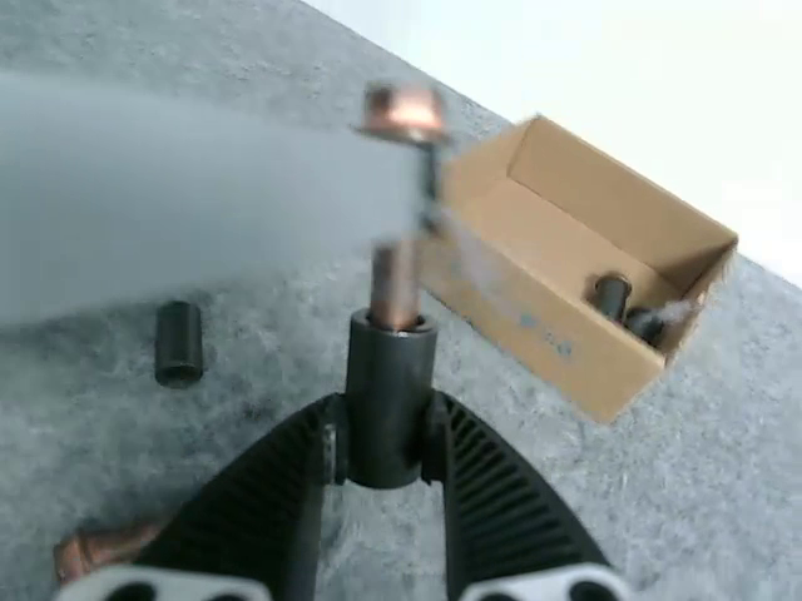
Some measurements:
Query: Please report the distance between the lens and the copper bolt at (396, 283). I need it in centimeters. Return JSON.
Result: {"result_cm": 10.5}
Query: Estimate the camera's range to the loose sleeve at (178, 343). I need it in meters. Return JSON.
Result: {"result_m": 0.228}
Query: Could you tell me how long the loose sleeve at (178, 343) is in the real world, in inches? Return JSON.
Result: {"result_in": 1.5}
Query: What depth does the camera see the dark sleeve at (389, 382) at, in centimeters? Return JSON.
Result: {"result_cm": 10.7}
